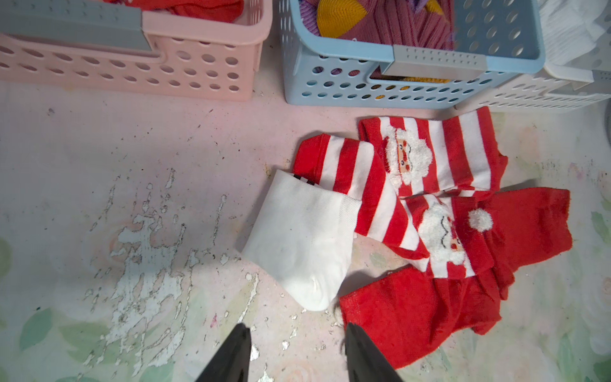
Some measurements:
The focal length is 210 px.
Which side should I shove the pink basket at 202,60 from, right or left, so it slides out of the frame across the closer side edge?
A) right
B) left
A
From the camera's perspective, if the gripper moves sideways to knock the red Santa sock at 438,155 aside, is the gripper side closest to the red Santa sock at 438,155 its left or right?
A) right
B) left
A
